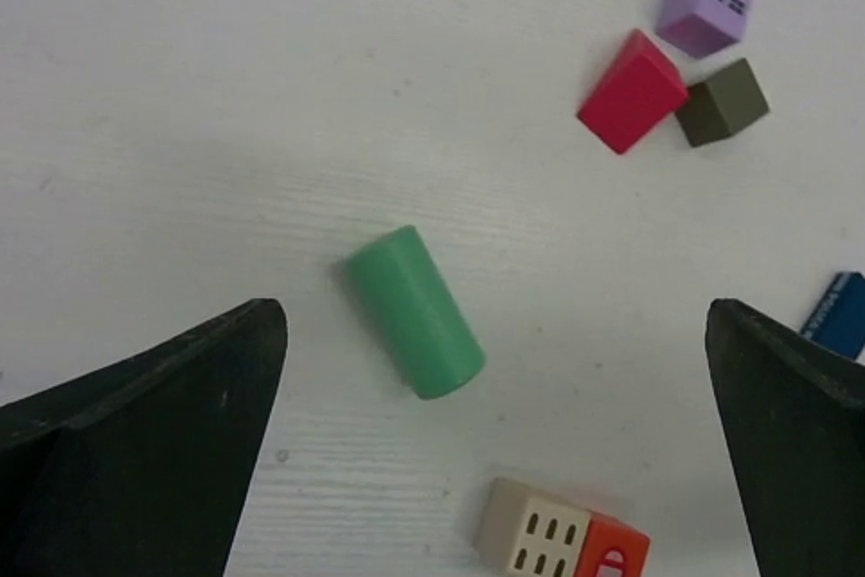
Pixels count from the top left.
Operator: To make more packing room between the gripper and the blue block located at column 849, row 311, which direction should the blue block located at column 849, row 311 be pushed, as seen from the camera, right or left?
1) right
2) left
Robot: 1) right
Operator: To push the purple cube located at column 705, row 6 away from the green cylinder located at column 394, row 275, should I put my hand on the right or left side of the purple cube located at column 705, row 6, as seen from the camera?
1) left
2) right
Robot: 1) left
Operator: If a printed copy of the photo were rotated by 180 degrees twice, where would the purple cube located at column 705, row 6 be, right or left?
1) left
2) right
Robot: 2) right
Operator: If someone named the wrong side of the dark olive cube located at column 725, row 101 for the green cylinder located at column 394, row 275 from the camera's view, which side would the error say: right or left?
1) right
2) left
Robot: 1) right
Operator: With only the camera's flash lighting them and equally reflective surfaces, which should I tell someone will look dimmer, the blue block located at column 849, row 311 or the green cylinder located at column 394, row 275?
1) the blue block
2) the green cylinder
Robot: 1) the blue block
Operator: If this photo were printed mirror-reversed across a two-page spread, which page would the blue block located at column 849, row 311 be on, right or left?
1) right
2) left
Robot: 2) left
